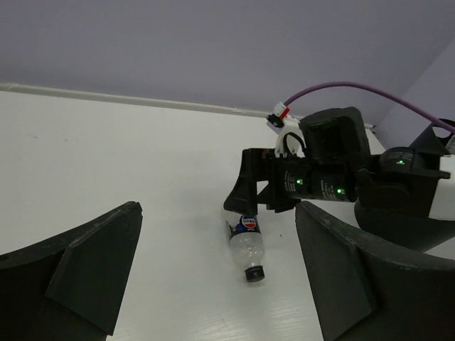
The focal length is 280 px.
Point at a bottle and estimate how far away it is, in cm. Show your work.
Location: (245, 237)
Endpoints: (230, 248), (262, 243)
Apparent span = sqrt((262 - 230)^2 + (248 - 243)^2) = 32 px
Physical span: about 5.3 cm
Depth = focal length * physical span / apparent span = 280 * 5.3 / 32 = 46.4 cm
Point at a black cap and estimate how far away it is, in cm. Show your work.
Location: (254, 273)
Endpoints: (246, 276), (263, 272)
Apparent span = sqrt((263 - 246)^2 + (276 - 272)^2) = 17 px
Physical span: about 2.8 cm
Depth = focal length * physical span / apparent span = 280 * 2.8 / 17 = 46.1 cm
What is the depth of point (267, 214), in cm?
57.5
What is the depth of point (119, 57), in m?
0.63
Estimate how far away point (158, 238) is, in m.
0.47
